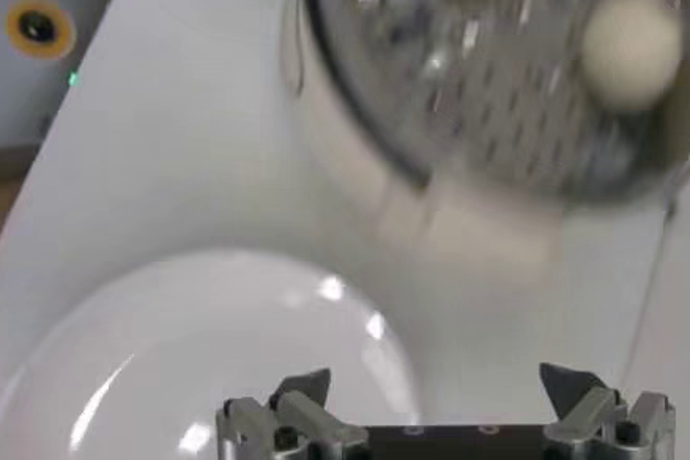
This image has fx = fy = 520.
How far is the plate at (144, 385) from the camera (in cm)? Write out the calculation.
True size ≈ 29.3 cm
Edges: (14, 394), (416, 394)
Size in the image = 416 − 14 = 402 px
Depth = focal length × true size / size in the image = 520 × 29.3 / 402 = 37.9 cm
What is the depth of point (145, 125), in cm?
39.7
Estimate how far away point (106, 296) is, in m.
0.364
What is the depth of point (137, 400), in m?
0.388
